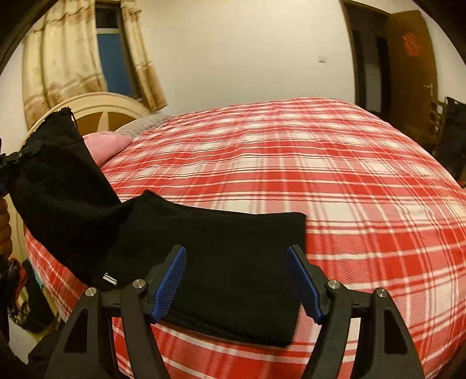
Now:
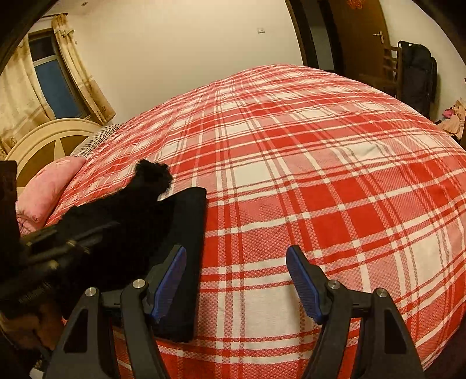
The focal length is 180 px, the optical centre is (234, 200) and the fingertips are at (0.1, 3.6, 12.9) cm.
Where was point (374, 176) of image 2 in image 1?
[420, 234]
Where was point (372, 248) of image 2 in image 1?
[414, 285]
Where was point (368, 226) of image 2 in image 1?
[414, 269]
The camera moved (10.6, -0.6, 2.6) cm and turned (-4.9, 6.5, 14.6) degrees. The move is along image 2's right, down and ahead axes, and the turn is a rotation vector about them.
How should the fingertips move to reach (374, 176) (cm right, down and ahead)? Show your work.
Match in image 1: (420, 234)
Lens distortion: too large to triangulate
Depth ≈ 16.3 cm
Right of the camera ≈ 16.5 cm
Down from the camera ≈ -2.9 cm
From the fingertips = (right, down, depth) - fingertips = (16.5, -2.9, 16.3) - (0.1, 3.6, 12.9) = (16.4, -6.5, 3.4) cm
Between the fingers? no
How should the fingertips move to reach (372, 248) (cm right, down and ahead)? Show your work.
Match in image 1: (414, 285)
Lens distortion: too large to triangulate
Depth ≈ 12.1 cm
Right of the camera ≈ 12.3 cm
Down from the camera ≈ 4.3 cm
From the fingertips = (right, down, depth) - fingertips = (12.3, 4.3, 12.1) - (0.1, 3.6, 12.9) = (12.2, 0.7, -0.8) cm
Between the fingers? no
